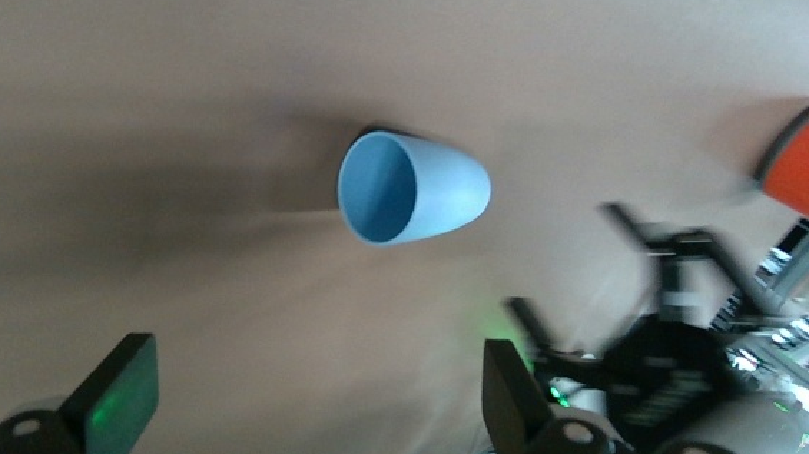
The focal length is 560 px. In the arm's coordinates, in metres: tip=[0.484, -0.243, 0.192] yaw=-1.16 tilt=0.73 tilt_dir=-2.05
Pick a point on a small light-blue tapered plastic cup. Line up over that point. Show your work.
Small light-blue tapered plastic cup: pixel (384, 188)
Going straight down, the gripper lands at: (157, 93)
Error right in the picture ≈ 0.137 m
Error up in the picture ≈ -0.112 m
Picture right, in the arm's axes = (cos(yaw), sin(yaw)) = (cos(-1.16), sin(-1.16)) = (0.399, -0.917)
Picture up, in the arm's axes = (-sin(yaw), cos(yaw)) = (0.917, 0.399)
Move = error right × picture right + error up × picture up = 0.137 × (0.399, -0.917) + (-0.112) × (0.917, 0.399) = (-0.048, -0.170) m
Goal = tip + move = (0.484, -0.243) + (-0.048, -0.170) = (0.436, -0.413) m
Length of the move = √((-0.048)² + (-0.170)²) = 0.177 m
Lined up before moving (within 0.02 m)? 0.177 ≥ 0.02, so no
